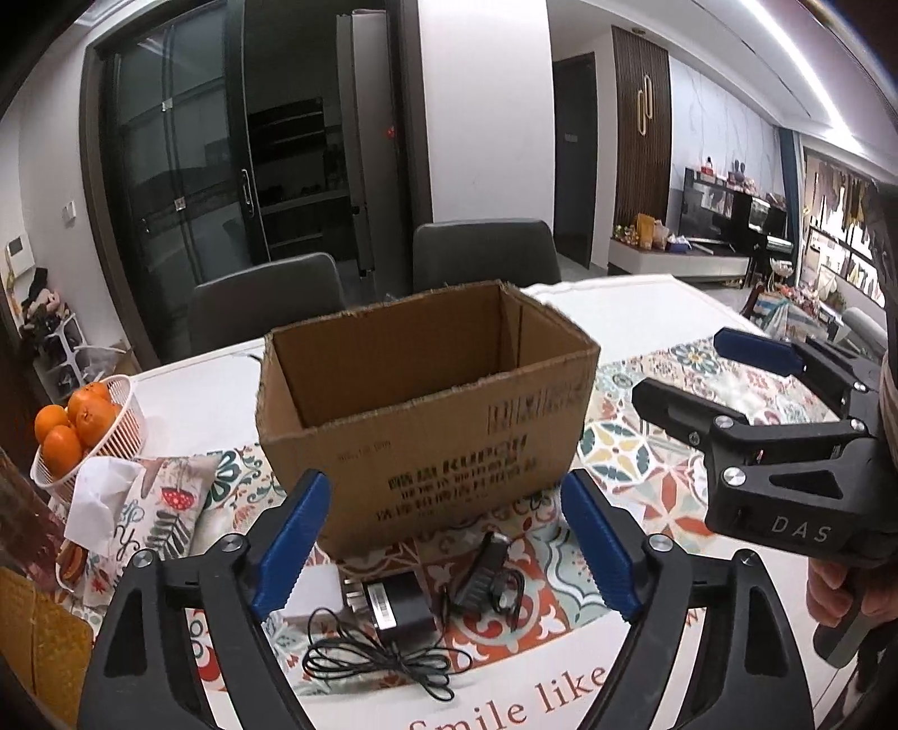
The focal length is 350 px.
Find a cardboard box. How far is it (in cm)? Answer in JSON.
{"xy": [441, 406], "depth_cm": 19.6}
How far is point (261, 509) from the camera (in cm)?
29.9
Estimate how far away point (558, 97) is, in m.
2.363
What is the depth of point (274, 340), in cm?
27.5
